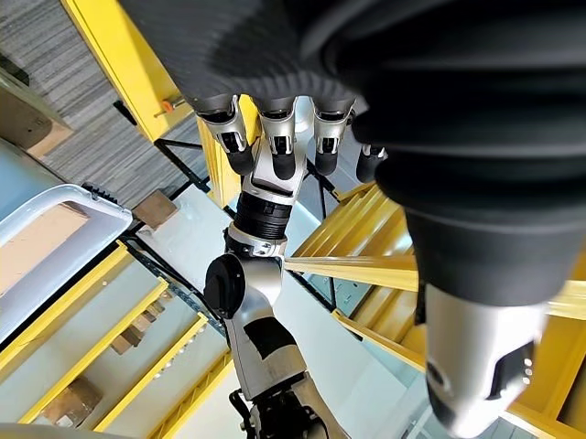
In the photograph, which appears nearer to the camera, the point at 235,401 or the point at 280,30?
the point at 280,30

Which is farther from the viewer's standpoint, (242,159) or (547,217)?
(242,159)

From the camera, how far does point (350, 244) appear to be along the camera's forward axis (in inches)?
33.27

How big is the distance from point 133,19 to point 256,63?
3.2 centimetres

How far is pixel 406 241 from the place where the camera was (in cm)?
63.9

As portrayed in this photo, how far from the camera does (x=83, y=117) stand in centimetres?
118.0

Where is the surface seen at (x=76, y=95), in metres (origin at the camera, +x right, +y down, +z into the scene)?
(-0.827, -0.526, 1.066)

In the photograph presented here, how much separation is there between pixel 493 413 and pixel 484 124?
8.2 cm

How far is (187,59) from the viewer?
0.083 meters

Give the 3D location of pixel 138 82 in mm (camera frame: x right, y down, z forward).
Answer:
(-518, -499, 930)

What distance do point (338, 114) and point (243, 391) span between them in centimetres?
32.8

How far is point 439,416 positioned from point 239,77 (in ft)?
0.410

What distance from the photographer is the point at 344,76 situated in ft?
0.214

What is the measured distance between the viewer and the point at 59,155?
1.235 m

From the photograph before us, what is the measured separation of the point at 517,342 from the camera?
0.071 metres

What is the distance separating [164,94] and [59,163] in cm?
61.4

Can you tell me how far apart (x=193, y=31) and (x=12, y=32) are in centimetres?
109.3

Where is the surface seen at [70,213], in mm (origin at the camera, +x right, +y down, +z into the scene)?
(-605, -61, 760)

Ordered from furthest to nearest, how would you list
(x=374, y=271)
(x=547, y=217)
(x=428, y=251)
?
(x=374, y=271) > (x=428, y=251) > (x=547, y=217)

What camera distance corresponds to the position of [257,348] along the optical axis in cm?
34.0

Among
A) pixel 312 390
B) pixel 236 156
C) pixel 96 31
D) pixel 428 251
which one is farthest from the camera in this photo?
pixel 96 31

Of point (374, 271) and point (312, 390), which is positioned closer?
point (312, 390)

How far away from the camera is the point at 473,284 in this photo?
0.216 ft
